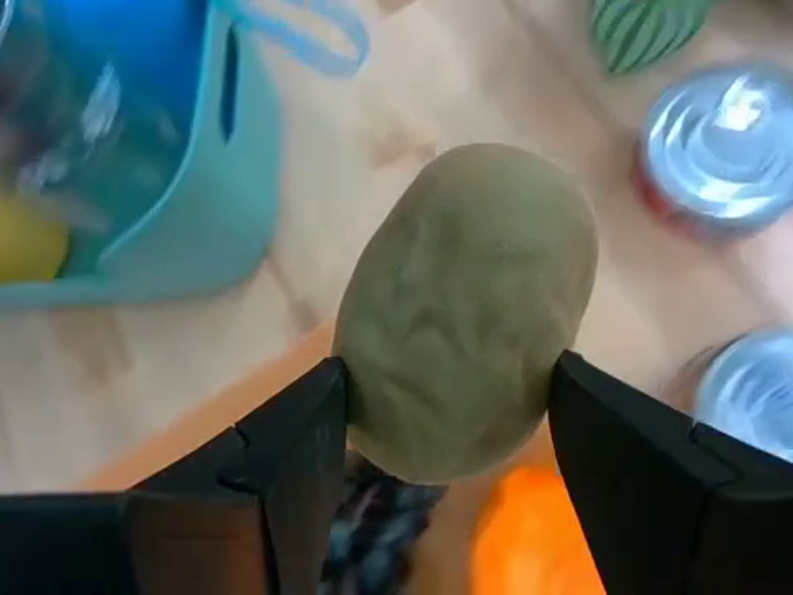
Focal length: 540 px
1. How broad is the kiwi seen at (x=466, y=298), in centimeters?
4.5
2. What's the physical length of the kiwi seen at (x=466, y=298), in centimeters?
7.2
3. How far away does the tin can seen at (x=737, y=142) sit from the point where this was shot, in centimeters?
26.3
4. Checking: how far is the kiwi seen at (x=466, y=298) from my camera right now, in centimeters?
10.4
